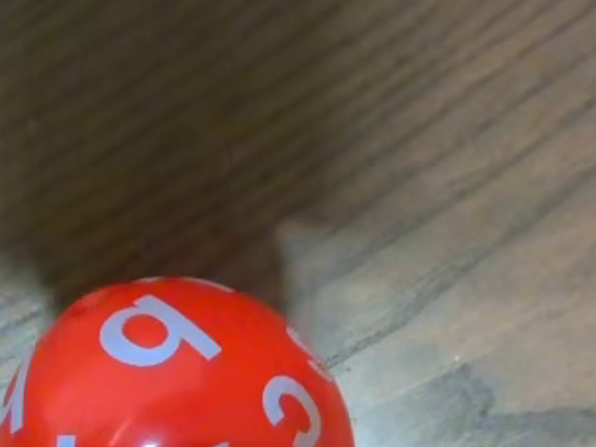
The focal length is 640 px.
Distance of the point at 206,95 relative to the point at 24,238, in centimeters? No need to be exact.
5 centimeters

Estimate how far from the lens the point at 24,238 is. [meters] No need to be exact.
0.13 meters

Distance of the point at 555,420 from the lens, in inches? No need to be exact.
6 inches

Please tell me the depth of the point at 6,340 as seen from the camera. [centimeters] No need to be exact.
14 centimeters

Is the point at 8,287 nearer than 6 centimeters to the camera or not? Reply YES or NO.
NO

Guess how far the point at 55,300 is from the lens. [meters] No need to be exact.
0.14 meters

